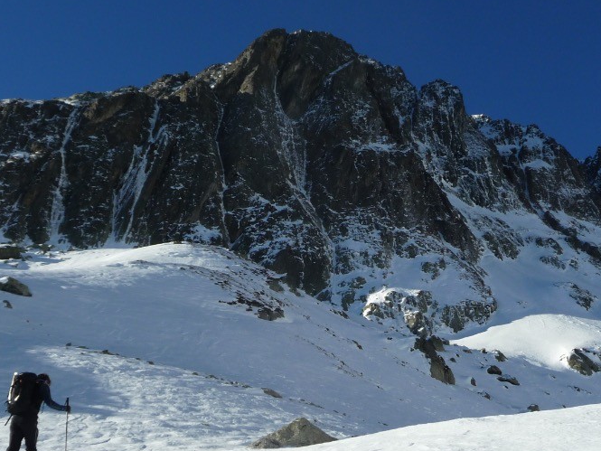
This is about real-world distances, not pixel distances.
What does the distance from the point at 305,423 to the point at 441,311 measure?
58433 millimetres

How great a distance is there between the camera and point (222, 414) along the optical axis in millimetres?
14837

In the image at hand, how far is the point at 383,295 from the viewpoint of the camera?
203 feet

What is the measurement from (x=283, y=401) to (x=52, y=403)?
984 centimetres

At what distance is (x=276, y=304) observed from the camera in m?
34.2

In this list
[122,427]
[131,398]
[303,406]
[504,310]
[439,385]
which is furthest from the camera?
[504,310]

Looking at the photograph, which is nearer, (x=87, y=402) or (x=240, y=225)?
(x=87, y=402)

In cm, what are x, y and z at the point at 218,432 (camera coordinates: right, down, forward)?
(-195, 491, 1319)

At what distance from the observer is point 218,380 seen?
61.2 ft

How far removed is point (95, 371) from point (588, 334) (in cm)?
5466

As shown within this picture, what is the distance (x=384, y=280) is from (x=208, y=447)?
6359cm

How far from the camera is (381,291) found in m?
63.4

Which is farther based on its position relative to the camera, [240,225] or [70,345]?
[240,225]

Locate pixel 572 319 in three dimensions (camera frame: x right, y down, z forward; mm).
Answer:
(31314, 10864, 64103)

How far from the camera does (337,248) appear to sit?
7899 cm

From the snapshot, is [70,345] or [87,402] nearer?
[87,402]

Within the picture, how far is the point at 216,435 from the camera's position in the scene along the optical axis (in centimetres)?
1296

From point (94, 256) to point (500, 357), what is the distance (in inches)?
1263

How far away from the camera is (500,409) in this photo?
102ft

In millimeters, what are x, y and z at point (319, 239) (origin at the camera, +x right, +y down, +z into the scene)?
(2608, 2072, 77725)

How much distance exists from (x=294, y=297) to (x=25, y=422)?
31308mm

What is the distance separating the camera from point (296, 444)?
430 inches

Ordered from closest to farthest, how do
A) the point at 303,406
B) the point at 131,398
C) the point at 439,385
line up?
1. the point at 131,398
2. the point at 303,406
3. the point at 439,385
